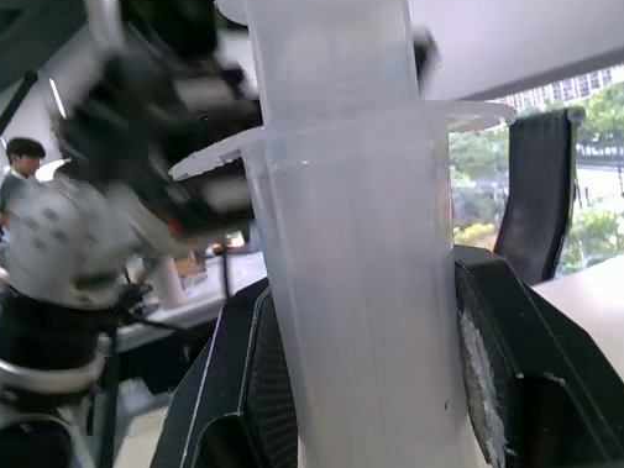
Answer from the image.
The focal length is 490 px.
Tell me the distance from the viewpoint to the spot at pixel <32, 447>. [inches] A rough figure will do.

approx. 11in

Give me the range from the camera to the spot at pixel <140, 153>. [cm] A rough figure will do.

approx. 15cm

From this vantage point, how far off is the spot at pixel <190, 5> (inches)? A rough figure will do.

approx. 7in

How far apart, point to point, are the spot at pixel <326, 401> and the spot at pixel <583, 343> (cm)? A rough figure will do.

approx. 4cm

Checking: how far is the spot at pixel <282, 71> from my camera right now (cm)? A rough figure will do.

approx. 8cm

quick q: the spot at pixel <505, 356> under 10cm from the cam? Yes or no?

yes

